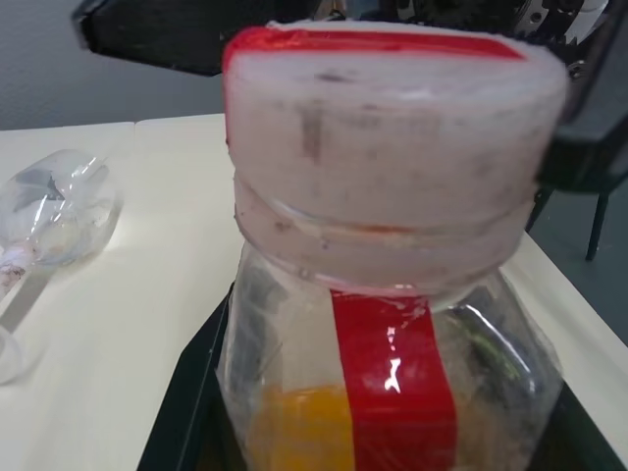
Input: For my depth test, please say which of the spot at pixel (109, 21) and the spot at pixel (61, 278) is the farther object.
Output: It's the spot at pixel (61, 278).
Input: depth from camera for the spot at pixel (68, 406)
Give it in cm.
Output: It's about 20 cm away.
Input: Tell me the depth offset from the spot at pixel (98, 388) to the spot at pixel (115, 256). Give it in cm.
Output: Around 9 cm, I think.
Input: Find the depth of the spot at pixel (122, 283). Give it in cm.
Output: I'd estimate 28 cm.
Input: Tell me the distance from the viewpoint to the spot at pixel (199, 378). Give it in cm.
Output: 6 cm.
Input: Any idea how far the spot at pixel (98, 388) is from the spot at pixel (109, 21) (cm)?
Output: About 21 cm apart.
